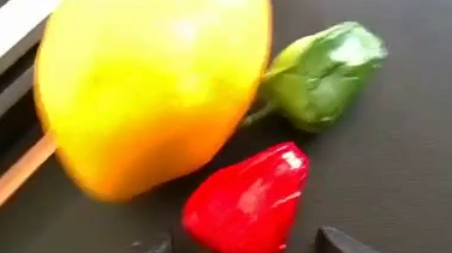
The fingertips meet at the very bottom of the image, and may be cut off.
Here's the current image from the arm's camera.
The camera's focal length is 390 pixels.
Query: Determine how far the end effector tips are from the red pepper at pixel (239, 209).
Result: 17 millimetres
